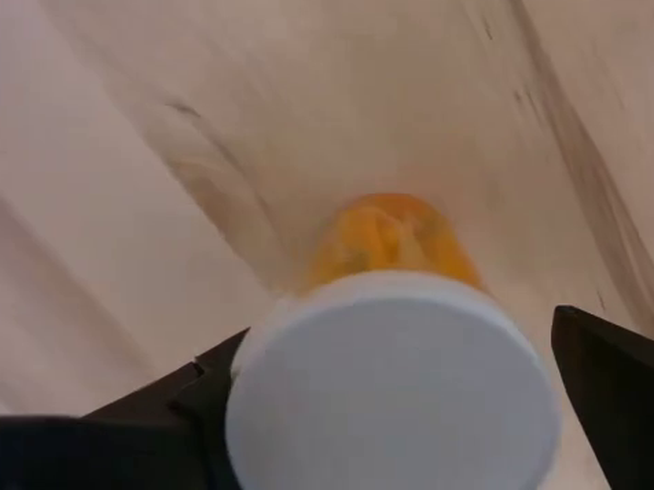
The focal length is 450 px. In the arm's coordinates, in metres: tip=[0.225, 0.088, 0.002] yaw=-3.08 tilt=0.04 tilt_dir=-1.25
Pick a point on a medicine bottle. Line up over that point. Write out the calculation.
Medicine bottle: at (390, 360)
Where the gripper would land: (436, 322)
Gap right in the image ≈ -0.010 m
Gap up in the image ≈ 0.017 m (as if seen from straight overhead; perspective puts the point's pixel below the landing spot)
Image right, in the arm's axes = (cos(yaw), sin(yaw)) = (cos(-3.08), sin(-3.08)) = (-0.998, -0.062)
Image up, in the arm's axes = (-sin(yaw), cos(yaw)) = (0.062, -0.998)
Move = gap right · image right + gap up · image up = -0.010 · (-0.998, -0.062) + 0.017 · (0.062, -0.998) = (0.011, -0.016) m
Goal = tip + move = (0.225, 0.088) + (0.011, -0.016) = (0.236, 0.072) m
Distance to move = √(0.011² + (-0.016)²) = 0.019 m
Lined up before moving (within 0.02 m)? 0.019 < 0.02, so yes
